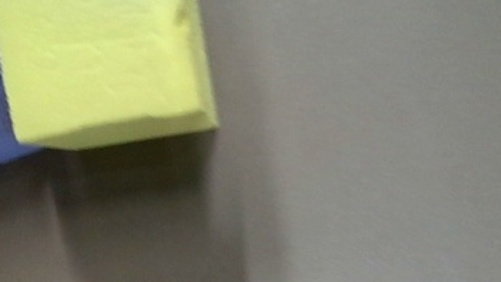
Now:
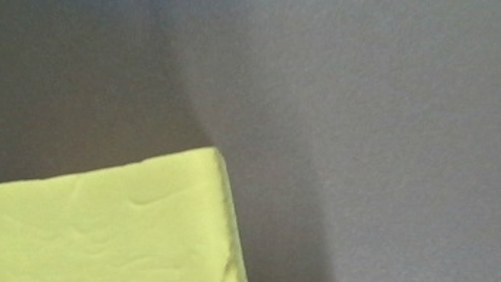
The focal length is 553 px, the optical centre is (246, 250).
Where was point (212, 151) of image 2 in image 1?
out of view
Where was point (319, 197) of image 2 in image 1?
[269, 19]
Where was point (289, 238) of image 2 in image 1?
[245, 51]
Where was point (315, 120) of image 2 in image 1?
out of view
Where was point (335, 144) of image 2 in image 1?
out of view
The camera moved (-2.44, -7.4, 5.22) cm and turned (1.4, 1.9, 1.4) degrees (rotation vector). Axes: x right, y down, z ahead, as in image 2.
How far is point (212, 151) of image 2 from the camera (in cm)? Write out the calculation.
Same point in image 1: out of view, so can't triangulate
Depth by eye ≈ 12.0 cm
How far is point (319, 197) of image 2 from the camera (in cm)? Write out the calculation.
Same point in image 1: (269, 19)
Lens distortion: small
With the camera's turn undone = (269, 19) rotated by (-1.4, -1.9, -1.4) degrees = (245, 35)
Shift in y = 35 - 197 = -162 px
Pixels from centre = 35 - 250 = -215 px
Depth = (focal length · move down - pixels from centre · move ahead) / shift = (553 · (-7.4) - (-215) · 5.22) / (-162) = (-4092.2 - (-1122.3)) / (-162) = -2969.9 / (-162) = 18.3 cm
